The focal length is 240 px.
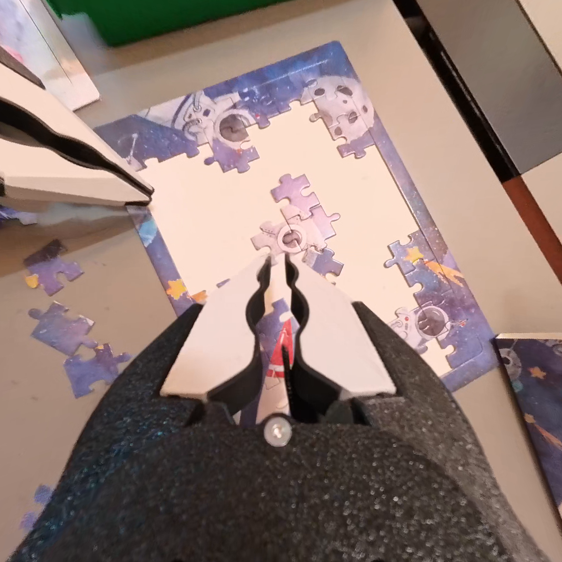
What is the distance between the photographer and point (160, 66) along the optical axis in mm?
191

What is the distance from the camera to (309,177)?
19.3 cm

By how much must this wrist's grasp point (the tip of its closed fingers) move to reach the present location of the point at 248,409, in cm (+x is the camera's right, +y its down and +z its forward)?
(-2.3, 10.9, 2.0)

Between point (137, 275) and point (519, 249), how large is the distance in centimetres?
31.3

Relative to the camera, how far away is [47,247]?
0.562 ft

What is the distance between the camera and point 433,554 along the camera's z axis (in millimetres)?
37

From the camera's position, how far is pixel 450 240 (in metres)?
0.198

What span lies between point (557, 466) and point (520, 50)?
35.6 cm

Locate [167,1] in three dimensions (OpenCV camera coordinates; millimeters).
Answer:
(-83, -206, 174)

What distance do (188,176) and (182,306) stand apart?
102mm

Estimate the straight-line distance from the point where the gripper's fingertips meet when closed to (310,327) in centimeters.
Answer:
7.7

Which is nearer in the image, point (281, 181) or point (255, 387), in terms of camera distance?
point (255, 387)

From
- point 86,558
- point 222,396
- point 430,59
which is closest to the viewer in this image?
point 86,558

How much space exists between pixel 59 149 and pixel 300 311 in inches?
6.28

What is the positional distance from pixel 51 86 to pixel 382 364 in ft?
0.959

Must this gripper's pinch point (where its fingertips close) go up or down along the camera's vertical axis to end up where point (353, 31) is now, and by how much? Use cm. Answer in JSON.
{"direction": "up", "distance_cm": 20.5}

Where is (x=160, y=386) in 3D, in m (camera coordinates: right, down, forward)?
(-0.033, 0.029, 0.065)

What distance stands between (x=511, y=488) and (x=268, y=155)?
324 mm

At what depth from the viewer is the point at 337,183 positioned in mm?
195

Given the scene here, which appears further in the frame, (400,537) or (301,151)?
(301,151)

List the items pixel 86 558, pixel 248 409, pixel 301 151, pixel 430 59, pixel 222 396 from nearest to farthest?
pixel 86 558, pixel 222 396, pixel 248 409, pixel 301 151, pixel 430 59

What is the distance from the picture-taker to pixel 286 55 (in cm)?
20.1

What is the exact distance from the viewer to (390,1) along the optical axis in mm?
214

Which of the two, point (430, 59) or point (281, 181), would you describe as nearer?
point (281, 181)

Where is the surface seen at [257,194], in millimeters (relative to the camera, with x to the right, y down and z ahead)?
(-19, -69, 189)

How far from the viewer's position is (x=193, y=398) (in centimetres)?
6.3

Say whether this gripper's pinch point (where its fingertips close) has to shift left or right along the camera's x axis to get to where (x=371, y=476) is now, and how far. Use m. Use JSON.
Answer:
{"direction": "right", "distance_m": 0.018}
